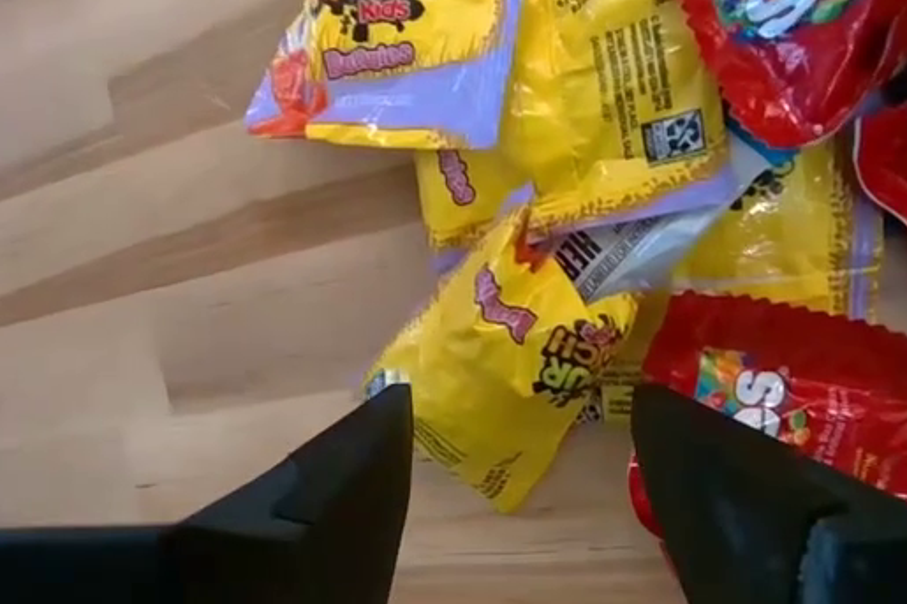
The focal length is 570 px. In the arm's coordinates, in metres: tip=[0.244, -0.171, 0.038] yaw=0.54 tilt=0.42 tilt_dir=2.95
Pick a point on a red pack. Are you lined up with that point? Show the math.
Red pack: at (849, 390)
Spot straight below the gripper: (551, 388)
Gap right in the picture ≈ 0.064 m
Gap up in the picture ≈ -0.001 m
Picture right, in the arm's axes = (cos(yaw), sin(yaw)) = (cos(0.54), sin(0.54)) = (0.858, 0.514)
Picture up, in the arm's axes = (-sin(yaw), cos(yaw)) = (-0.514, 0.858)
Move = gap right * picture right + gap up * picture up = 0.064 * (0.858, 0.514) + (-0.001) * (-0.514, 0.858) = (0.055, 0.032) m
Goal = tip + move = (0.244, -0.171) + (0.055, 0.032) = (0.299, -0.139) m
Length of the move = sqrt(0.055^2 + 0.032^2) = 0.064 m
Lined up (within 0.02 m)? 0.064 >= 0.02, so no
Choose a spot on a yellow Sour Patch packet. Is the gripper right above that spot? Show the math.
Yellow Sour Patch packet: at (501, 354)
Spot straight below the gripper: (551, 388)
Gap right in the picture ≈ -0.010 m
Gap up in the picture ≈ 0.008 m
Picture right, in the arm's axes = (cos(yaw), sin(yaw)) = (cos(0.54), sin(0.54)) = (0.858, 0.514)
Picture up, in the arm's axes = (-sin(yaw), cos(yaw)) = (-0.514, 0.858)
Move = gap right * picture right + gap up * picture up = -0.010 * (0.858, 0.514) + 0.008 * (-0.514, 0.858) = (-0.013, 0.002) m
Goal = tip + move = (0.244, -0.171) + (-0.013, 0.002) = (0.231, -0.169) m
Length of the move = sqrt((-0.013)^2 + 0.002^2) = 0.013 m
Lined up (within 0.02 m)? 0.013 < 0.02, so yes
